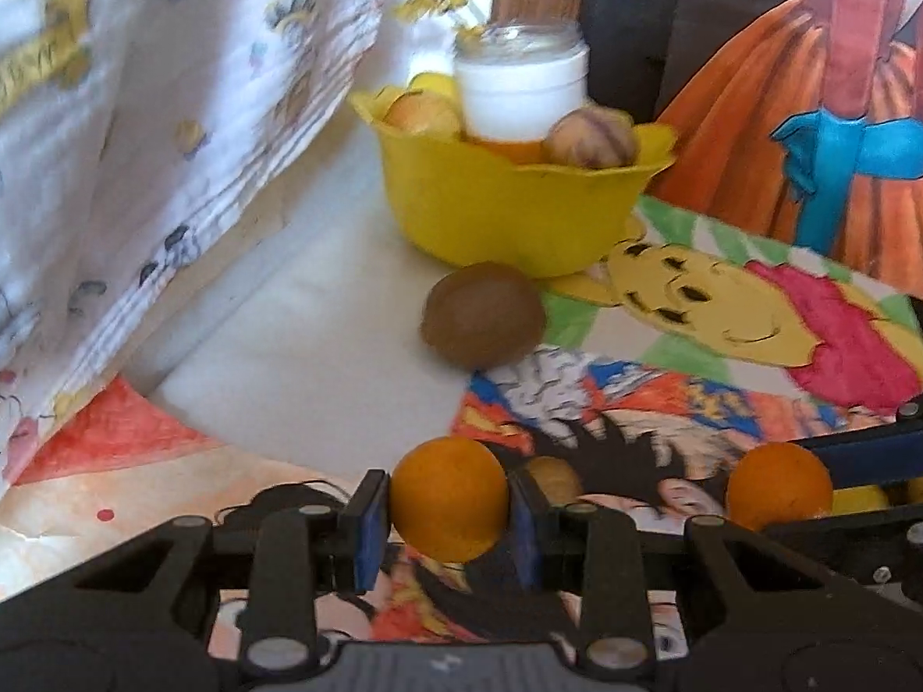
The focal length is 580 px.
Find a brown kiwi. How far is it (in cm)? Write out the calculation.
Pixel: (481, 325)
Endpoints: (420, 325), (545, 309)
Size in pixels = sqrt((545 - 420)**2 + (325 - 309)**2) = 126 px
Physical size ~ 6.4 cm
Depth = focal length * physical size / size in pixels = 580 * 6.4 / 126 = 29.5 cm
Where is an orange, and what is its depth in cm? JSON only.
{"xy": [448, 498], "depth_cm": 13.6}
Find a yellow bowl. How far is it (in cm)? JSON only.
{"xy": [504, 210], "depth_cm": 31.6}
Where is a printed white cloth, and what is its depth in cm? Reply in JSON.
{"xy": [53, 114], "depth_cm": 12.1}
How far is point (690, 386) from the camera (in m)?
0.300
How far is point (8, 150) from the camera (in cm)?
10.9
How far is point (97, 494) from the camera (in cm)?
20.3
